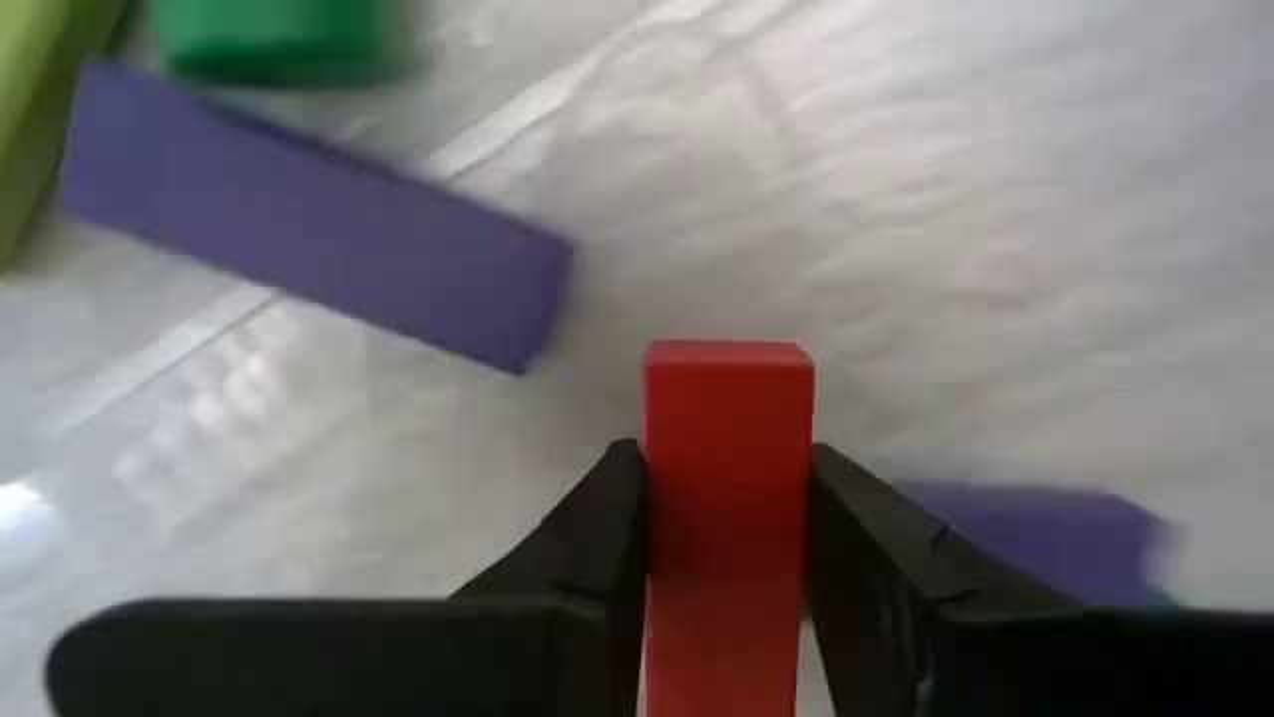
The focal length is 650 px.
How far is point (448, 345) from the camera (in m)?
0.105
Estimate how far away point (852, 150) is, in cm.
11.6
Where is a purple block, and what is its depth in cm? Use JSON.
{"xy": [321, 239], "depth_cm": 10.0}
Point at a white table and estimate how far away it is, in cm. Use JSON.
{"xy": [956, 239], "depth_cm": 12.1}
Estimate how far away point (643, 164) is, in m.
0.115
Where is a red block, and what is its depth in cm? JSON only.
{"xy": [731, 500], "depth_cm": 9.0}
